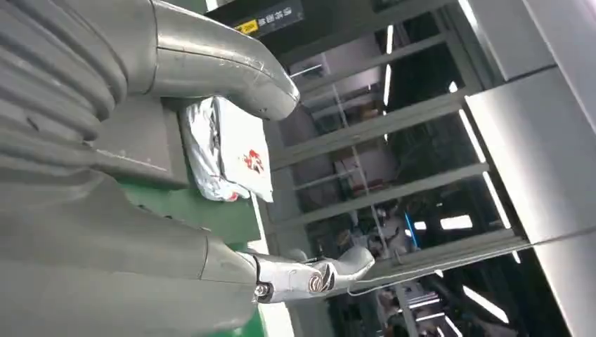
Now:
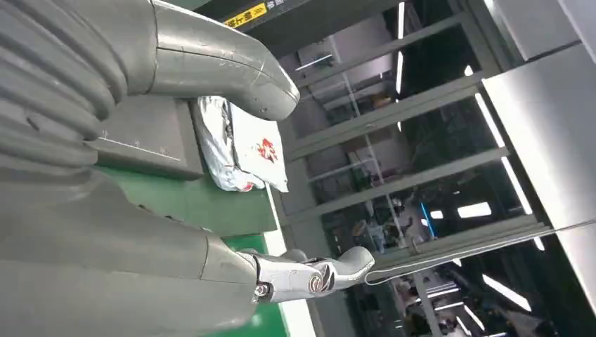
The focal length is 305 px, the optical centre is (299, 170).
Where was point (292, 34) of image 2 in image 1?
[282, 51]
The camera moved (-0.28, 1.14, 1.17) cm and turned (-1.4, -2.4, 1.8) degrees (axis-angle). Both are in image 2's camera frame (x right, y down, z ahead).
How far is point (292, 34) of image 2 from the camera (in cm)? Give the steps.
In image 1: (282, 51)
Lens distortion: small
With the camera's turn undone = (282, 51) rotated by (1.4, 2.4, -1.8) degrees = (291, 43)
Parallax in y = 43 - 34 = 9 px, too small to triangulate
Depth: about 52.0 cm
